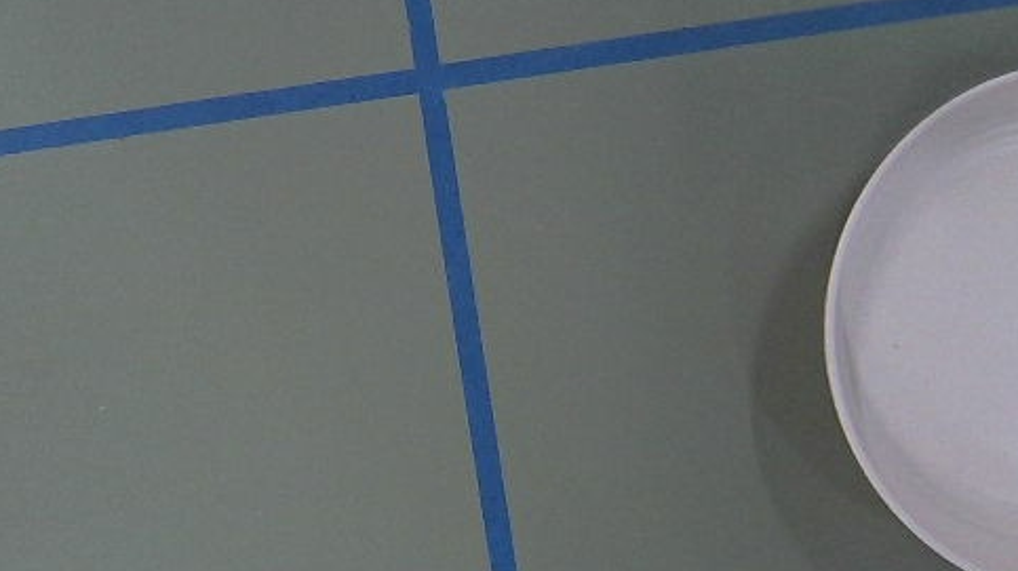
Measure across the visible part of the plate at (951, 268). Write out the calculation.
Real span ~ 16.6 cm
Opposite edges: (947, 104), (947, 557)
Span in the image = 557 - 104 = 453 px
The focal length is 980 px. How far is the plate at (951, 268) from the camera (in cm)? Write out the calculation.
Distance = focal length * real span / span in the image = 980 * 16.6 / 453 = 35.9 cm
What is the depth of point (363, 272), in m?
0.384
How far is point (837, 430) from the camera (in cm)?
38.3
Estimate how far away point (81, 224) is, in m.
0.385
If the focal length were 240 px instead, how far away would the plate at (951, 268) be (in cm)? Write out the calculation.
Distance = focal length * real span / span in the image = 240 * 16.6 / 453 = 8.8 cm
